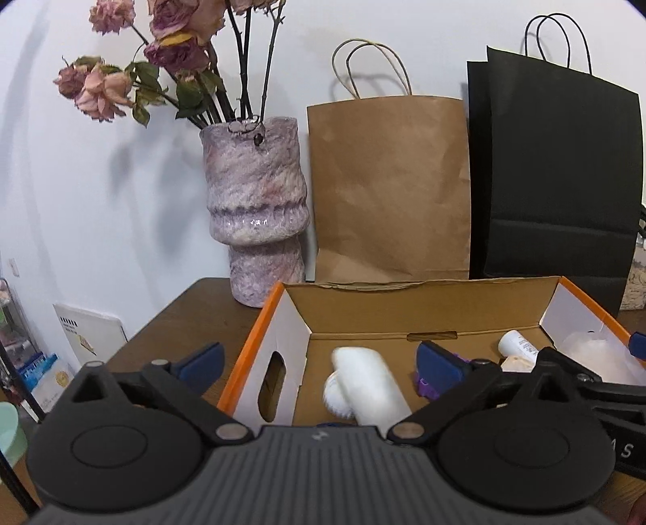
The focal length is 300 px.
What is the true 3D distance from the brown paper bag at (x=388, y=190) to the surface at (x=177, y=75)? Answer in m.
Around 0.312 metres
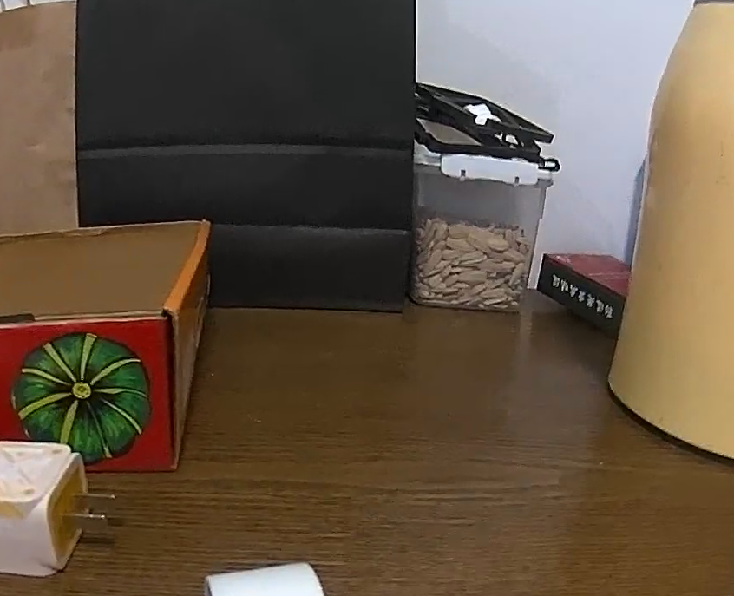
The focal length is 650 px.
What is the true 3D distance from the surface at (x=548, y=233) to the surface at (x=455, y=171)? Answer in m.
Around 0.189 metres
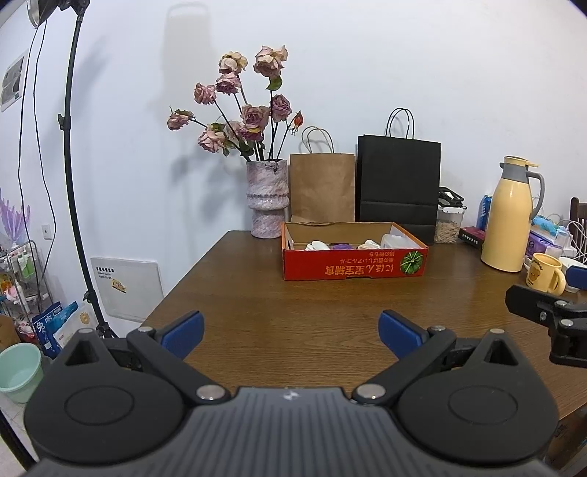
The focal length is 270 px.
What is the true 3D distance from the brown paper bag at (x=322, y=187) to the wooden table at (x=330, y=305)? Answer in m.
Around 0.453 metres
